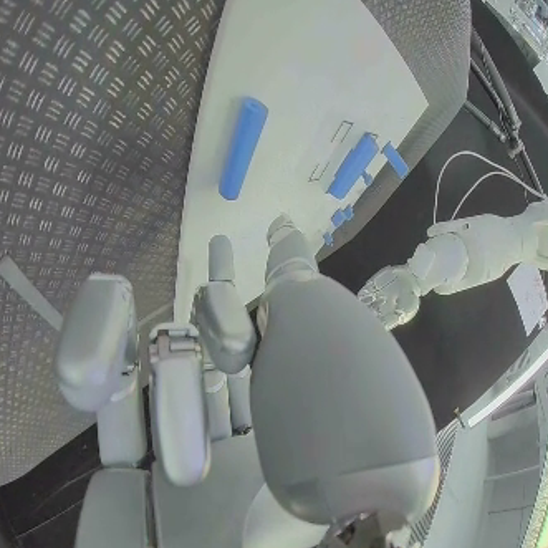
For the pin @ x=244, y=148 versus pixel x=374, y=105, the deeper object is pixel x=374, y=105.
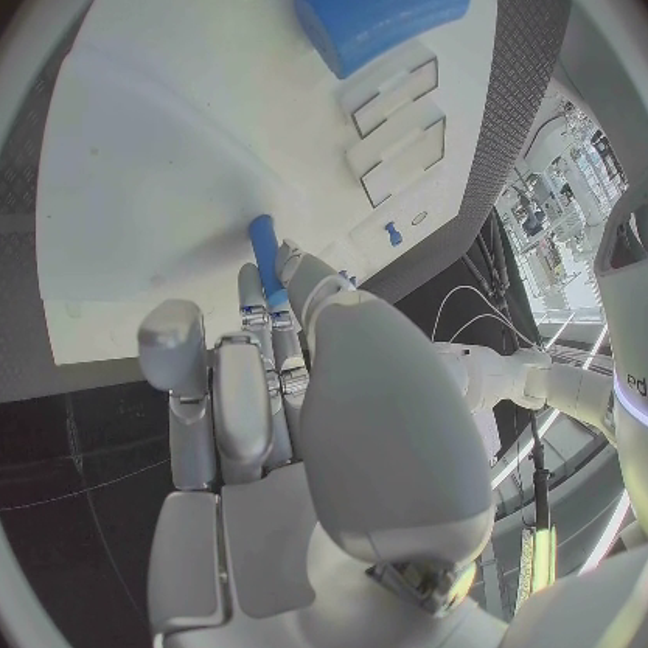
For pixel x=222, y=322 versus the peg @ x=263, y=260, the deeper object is pixel x=222, y=322.
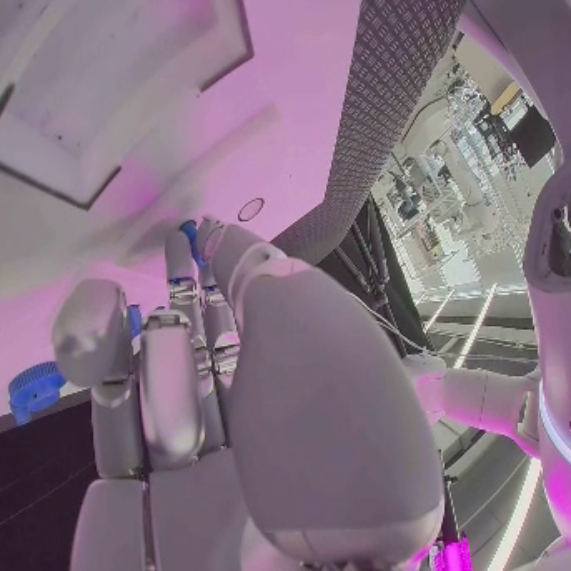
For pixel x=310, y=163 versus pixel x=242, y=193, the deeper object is pixel x=310, y=163.
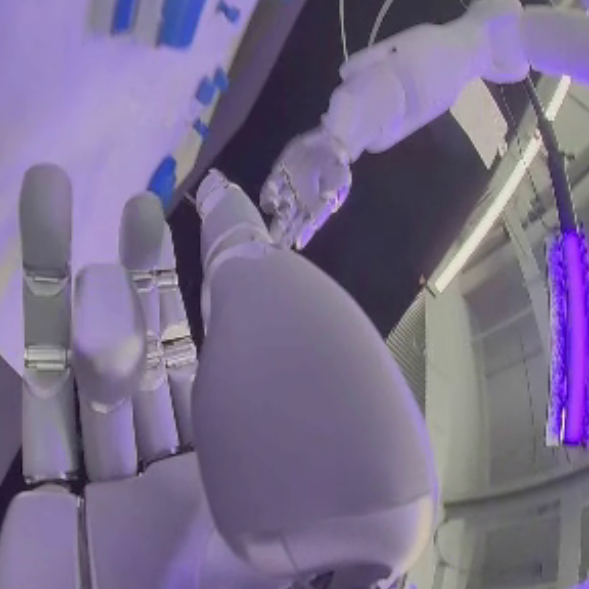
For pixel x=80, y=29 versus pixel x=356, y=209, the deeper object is pixel x=356, y=209.
